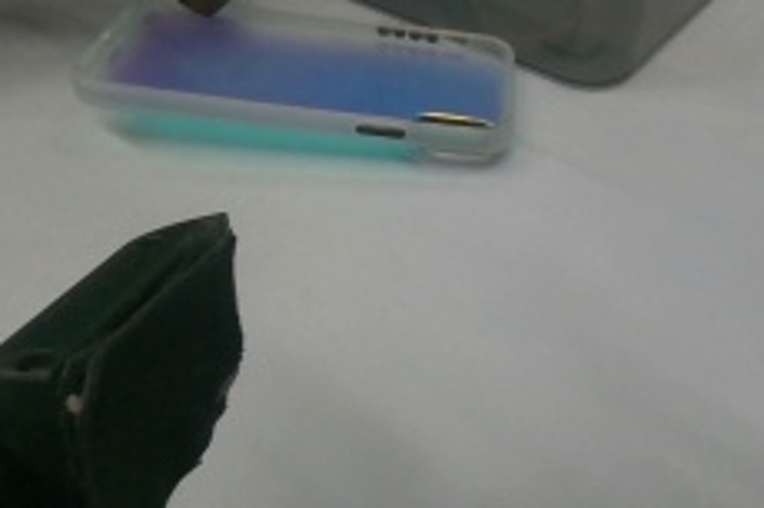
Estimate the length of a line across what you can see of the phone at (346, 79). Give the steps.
Actual span: about 15.5 cm
Edge pixels: (95, 45), (512, 102)
Apparent span = sqrt((512 - 95)^2 + (102 - 45)^2) = 421 px
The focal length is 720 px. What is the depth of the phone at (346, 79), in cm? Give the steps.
Depth = focal length * actual span / apparent span = 720 * 15.5 / 421 = 26.5 cm
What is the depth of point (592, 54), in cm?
27.1
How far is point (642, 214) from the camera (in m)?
0.231
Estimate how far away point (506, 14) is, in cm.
28.1
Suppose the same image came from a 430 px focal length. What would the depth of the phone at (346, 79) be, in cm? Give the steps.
Depth = focal length * actual span / apparent span = 430 * 15.5 / 421 = 15.8 cm
